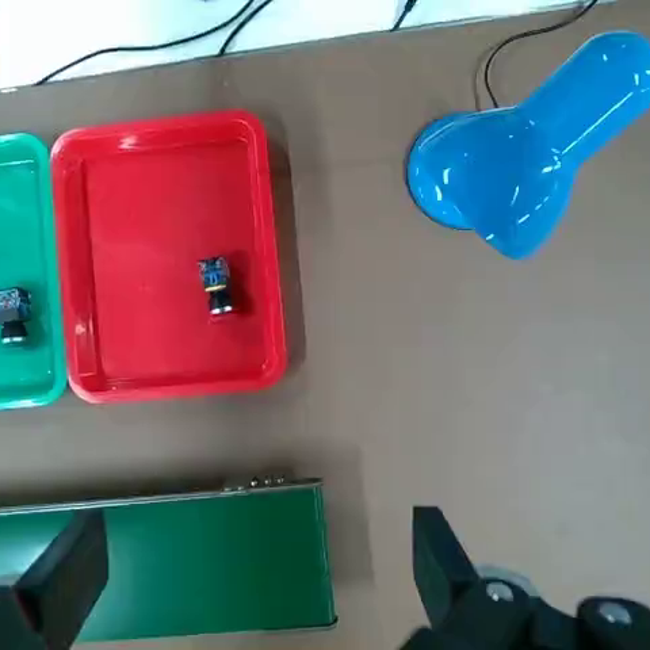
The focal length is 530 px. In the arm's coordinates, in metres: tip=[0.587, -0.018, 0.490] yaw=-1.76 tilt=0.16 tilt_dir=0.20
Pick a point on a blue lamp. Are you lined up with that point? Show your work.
Blue lamp: pixel (535, 144)
Going straight down, the gripper lands at: (312, 384)
Offset right in the image: about 0.148 m
Offset up in the image: about 0.171 m
Image right, in the arm's axes = (cos(yaw), sin(yaw)) = (cos(-1.76), sin(-1.76)) = (-0.188, -0.982)
Image up, in the arm's axes = (-sin(yaw), cos(yaw)) = (0.982, -0.188)
Move = offset right * image right + offset up * image up = 0.148 * (-0.188, -0.982) + 0.171 * (0.982, -0.188) = (0.140, -0.177) m
Target = tip + move = (0.587, -0.018) + (0.140, -0.177) = (0.727, -0.195) m
Distance to move = sqrt(0.140^2 + (-0.177)^2) = 0.226 m
Lined up (within 0.02 m)? 0.226 >= 0.02, so no
